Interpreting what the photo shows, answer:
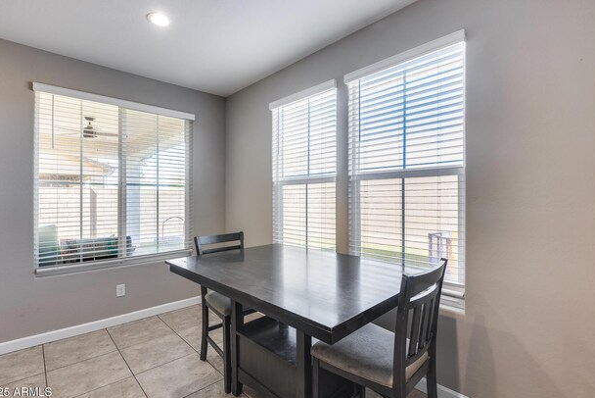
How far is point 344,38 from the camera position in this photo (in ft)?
7.87

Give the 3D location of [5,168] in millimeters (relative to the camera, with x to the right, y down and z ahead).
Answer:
(-2433, -256, 2416)

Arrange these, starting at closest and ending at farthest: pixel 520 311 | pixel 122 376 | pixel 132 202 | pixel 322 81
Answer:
pixel 520 311 → pixel 122 376 → pixel 322 81 → pixel 132 202

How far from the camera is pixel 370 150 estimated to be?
7.33 feet

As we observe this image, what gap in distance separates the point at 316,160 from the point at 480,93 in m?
1.34

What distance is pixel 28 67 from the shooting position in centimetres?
251

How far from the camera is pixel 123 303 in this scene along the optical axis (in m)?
3.02

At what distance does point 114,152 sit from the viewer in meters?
3.01

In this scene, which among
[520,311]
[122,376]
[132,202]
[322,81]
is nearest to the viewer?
[520,311]

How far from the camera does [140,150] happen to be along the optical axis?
10.4 feet

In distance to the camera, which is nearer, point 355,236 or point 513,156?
point 513,156

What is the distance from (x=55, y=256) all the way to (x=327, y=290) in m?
2.70

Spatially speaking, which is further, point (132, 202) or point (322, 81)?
point (132, 202)

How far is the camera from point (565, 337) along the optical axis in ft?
4.68

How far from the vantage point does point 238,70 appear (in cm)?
301

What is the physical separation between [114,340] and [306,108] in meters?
2.76

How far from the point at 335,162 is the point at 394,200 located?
0.64 meters

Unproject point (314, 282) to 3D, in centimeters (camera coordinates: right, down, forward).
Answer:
(9, 44, 152)

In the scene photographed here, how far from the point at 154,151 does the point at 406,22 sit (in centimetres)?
276

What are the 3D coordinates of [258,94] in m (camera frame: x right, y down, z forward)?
(-0.44, -1.18, 3.32)

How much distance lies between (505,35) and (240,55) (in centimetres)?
204

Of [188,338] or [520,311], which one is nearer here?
[520,311]

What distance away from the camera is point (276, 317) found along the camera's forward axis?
3.93 feet
